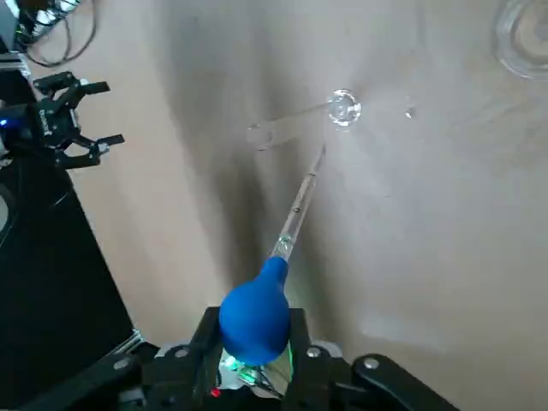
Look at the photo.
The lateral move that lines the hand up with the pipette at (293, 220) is 21 mm right.
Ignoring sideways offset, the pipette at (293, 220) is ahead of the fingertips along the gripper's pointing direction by 90 mm.
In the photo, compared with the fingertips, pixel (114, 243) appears higher.
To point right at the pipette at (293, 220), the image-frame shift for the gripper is up.
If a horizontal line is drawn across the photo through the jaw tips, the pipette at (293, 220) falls above it.
